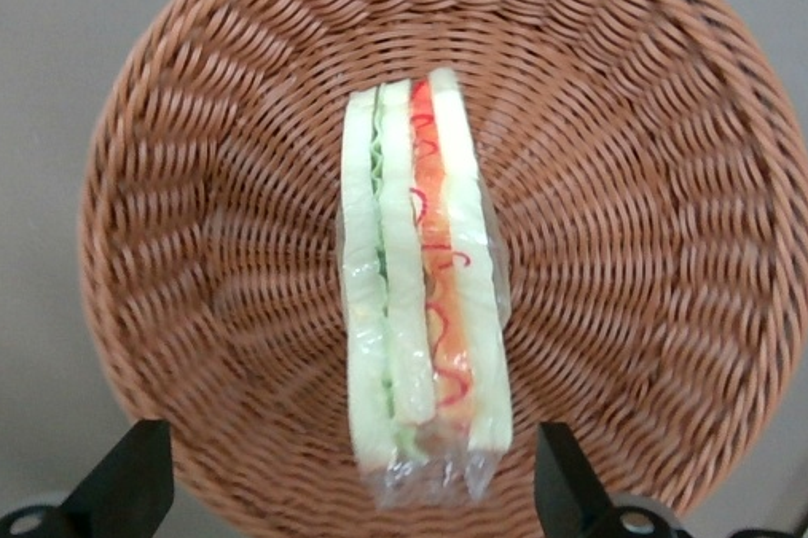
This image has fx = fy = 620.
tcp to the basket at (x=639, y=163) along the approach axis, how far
Around 12.1 centimetres forward.

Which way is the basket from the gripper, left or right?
Right, no doubt.

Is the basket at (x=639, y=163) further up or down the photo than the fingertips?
The basket at (x=639, y=163) is further up in the photo.

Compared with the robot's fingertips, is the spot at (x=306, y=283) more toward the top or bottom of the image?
The spot at (x=306, y=283) is closer to the top edge than the robot's fingertips.

